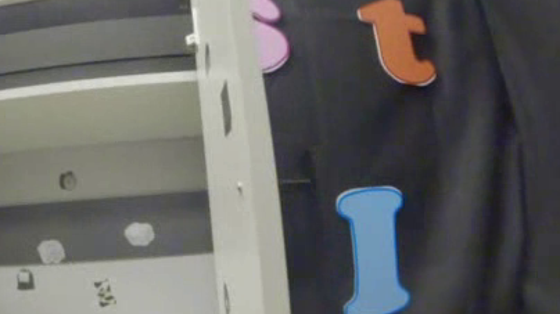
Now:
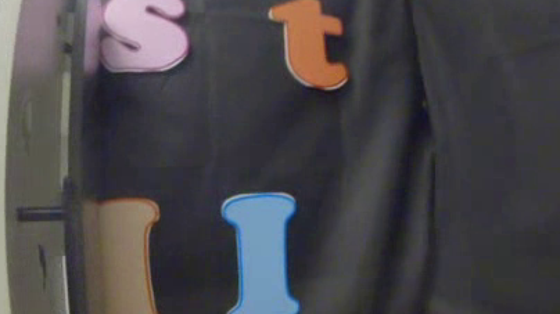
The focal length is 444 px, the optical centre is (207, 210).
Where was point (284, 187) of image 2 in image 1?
[391, 180]
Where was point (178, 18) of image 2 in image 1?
[275, 22]
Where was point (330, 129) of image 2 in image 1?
[426, 123]
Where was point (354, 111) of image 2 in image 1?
[445, 105]
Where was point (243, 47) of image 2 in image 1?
[339, 47]
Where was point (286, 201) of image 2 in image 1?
[393, 194]
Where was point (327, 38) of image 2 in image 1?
[413, 36]
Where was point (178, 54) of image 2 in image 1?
[280, 56]
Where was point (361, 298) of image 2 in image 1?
[465, 286]
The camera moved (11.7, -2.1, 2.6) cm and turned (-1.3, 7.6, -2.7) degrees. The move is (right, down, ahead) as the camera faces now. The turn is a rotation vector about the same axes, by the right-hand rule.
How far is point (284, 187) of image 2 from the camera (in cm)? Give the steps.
Match in image 1: (391, 180)
Lens distortion: too large to triangulate
Depth ≈ 93.3 cm
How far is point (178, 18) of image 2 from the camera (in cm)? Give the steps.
Match in image 1: (275, 22)
Lens distortion: too large to triangulate
Depth ≈ 90.0 cm
